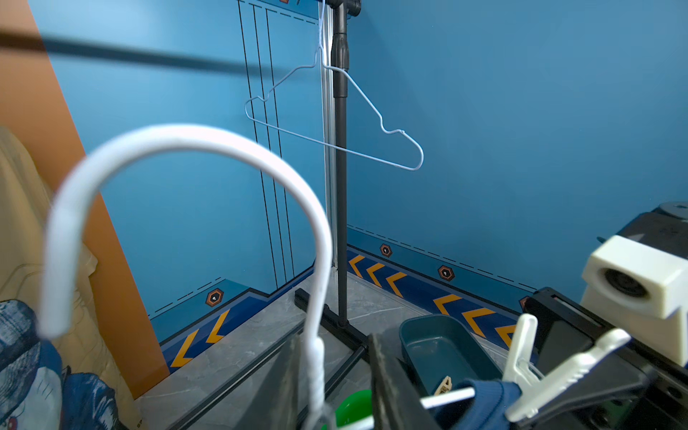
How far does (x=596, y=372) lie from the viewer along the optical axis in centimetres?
15.1

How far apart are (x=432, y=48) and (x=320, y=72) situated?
0.335 metres

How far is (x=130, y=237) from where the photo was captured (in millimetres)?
465

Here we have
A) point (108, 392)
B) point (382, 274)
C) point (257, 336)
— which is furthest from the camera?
point (382, 274)

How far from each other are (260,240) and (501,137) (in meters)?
0.656

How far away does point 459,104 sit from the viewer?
1.844 feet

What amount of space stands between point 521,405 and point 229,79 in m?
0.660

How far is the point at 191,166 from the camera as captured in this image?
1.718 feet

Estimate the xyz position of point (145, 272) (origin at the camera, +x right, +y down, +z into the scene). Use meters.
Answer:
(-0.395, 0.118, 0.497)

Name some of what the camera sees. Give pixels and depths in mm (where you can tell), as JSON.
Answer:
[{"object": "beige clothespin", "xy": [443, 385]}, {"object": "teal tray", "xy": [438, 347], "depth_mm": 602}, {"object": "white hanger", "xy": [178, 137]}]

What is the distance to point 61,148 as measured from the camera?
37.3 cm

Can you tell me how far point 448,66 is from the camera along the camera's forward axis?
1.816ft

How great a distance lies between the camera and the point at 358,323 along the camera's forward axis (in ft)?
2.233

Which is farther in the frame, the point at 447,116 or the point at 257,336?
the point at 257,336

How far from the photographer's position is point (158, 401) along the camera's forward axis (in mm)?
507

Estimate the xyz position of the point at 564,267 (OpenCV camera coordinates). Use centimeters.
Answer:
(49.4, 11.5, 52.1)

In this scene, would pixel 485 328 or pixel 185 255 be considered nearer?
pixel 185 255

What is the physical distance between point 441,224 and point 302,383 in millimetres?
507
